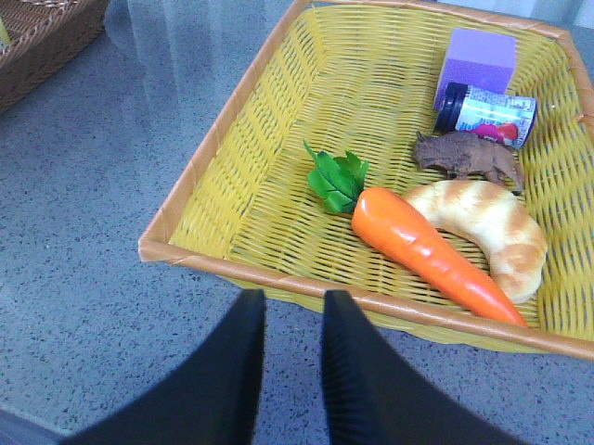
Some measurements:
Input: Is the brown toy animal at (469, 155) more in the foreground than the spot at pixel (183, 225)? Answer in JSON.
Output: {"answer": false}
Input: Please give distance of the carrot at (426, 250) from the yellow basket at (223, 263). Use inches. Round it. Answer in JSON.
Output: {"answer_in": 6}
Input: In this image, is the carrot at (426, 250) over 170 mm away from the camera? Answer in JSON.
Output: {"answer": true}
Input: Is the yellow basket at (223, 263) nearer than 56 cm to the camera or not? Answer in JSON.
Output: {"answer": true}
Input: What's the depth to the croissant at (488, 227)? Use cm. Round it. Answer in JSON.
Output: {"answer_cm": 32}
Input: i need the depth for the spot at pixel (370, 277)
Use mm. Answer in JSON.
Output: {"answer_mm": 317}
